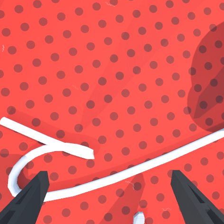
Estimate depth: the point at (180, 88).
around 4.5 in
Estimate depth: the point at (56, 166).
around 4.2 in
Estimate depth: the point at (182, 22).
around 4.5 in
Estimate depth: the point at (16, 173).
around 3.9 in
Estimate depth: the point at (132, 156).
around 4.3 in
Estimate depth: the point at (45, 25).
around 4.2 in
